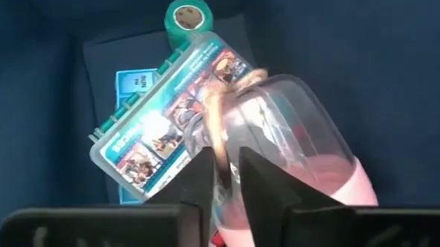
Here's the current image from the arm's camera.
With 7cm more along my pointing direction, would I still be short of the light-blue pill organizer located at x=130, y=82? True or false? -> true
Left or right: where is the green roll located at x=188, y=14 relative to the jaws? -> left
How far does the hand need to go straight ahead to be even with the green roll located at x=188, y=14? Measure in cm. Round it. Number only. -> 15
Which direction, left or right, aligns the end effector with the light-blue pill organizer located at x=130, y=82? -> left
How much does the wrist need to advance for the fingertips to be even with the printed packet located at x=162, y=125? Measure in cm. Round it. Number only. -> 7
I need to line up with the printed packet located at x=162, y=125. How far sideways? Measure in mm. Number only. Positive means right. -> -43
